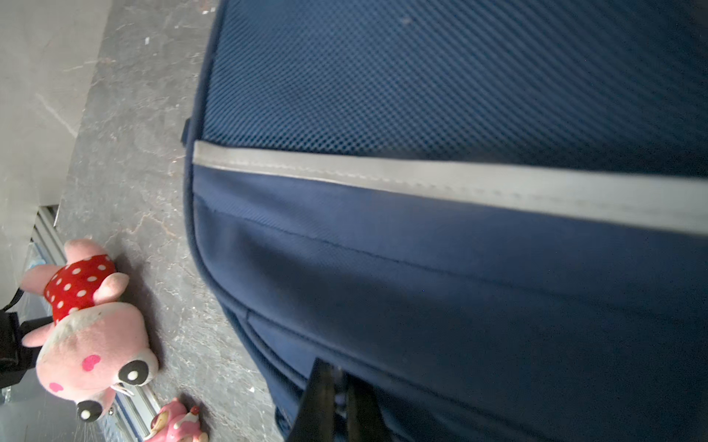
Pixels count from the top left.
The depth at the surface at (59, 137) is 50.1 centimetres.
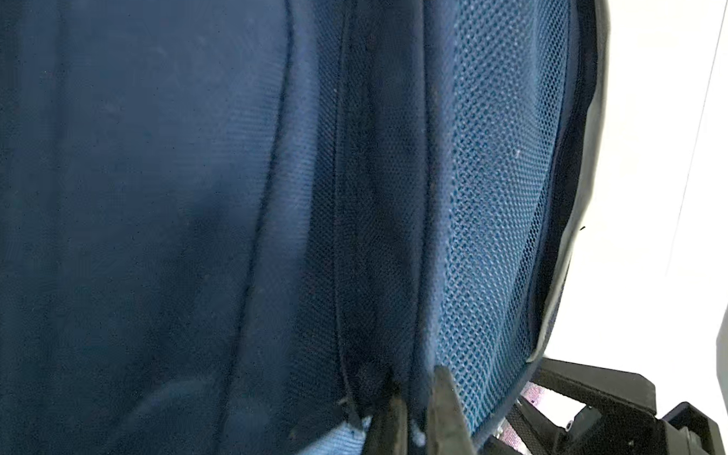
The depth at the surface at (410, 308) is 8.5 centimetres.
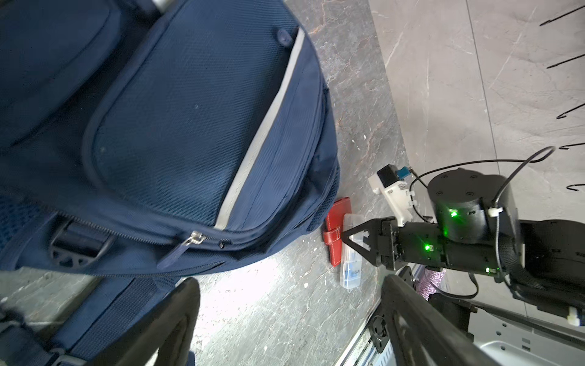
The depth at the surface at (335, 170) is 28.2 centimetres.
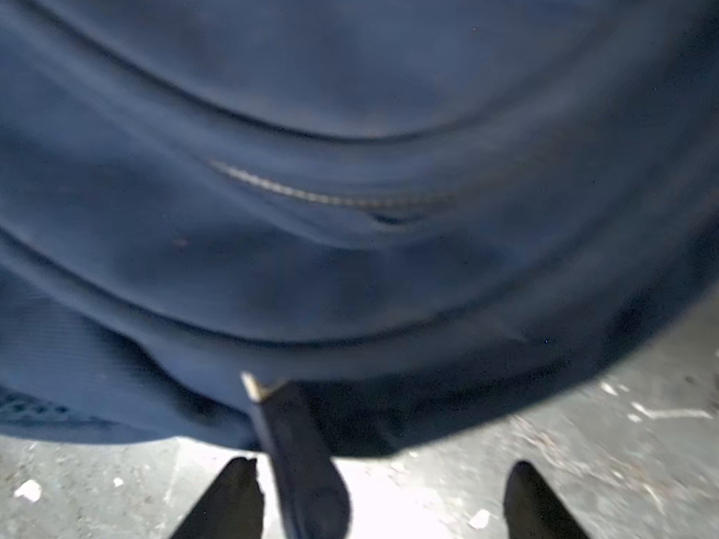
The depth at the surface at (711, 406) is 15.1 centimetres.
